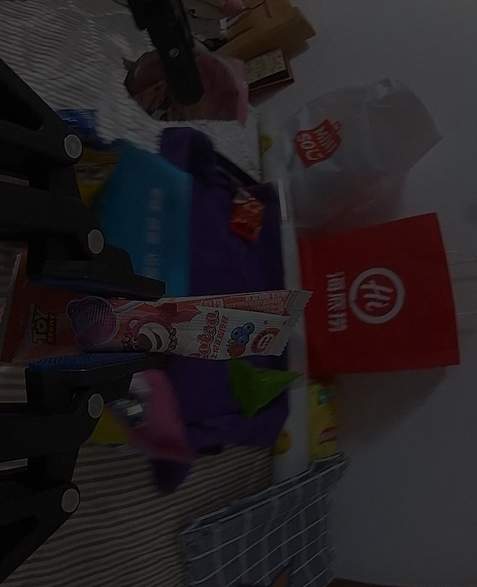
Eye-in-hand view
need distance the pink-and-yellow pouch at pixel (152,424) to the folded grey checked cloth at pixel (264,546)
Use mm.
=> 296 millimeters
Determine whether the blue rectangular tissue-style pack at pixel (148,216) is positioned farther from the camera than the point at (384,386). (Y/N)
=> N
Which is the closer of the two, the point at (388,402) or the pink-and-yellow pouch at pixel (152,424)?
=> the pink-and-yellow pouch at pixel (152,424)
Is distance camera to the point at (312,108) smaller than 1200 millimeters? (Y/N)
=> Y
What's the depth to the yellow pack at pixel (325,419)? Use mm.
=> 473 millimeters
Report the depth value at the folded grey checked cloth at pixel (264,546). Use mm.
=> 313 millimeters
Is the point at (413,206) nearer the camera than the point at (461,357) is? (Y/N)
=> N
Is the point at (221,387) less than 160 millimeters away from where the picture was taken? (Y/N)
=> N
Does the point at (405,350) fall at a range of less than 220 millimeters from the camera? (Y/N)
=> N
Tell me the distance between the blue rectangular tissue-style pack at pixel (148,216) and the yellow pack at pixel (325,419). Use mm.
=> 420 millimeters
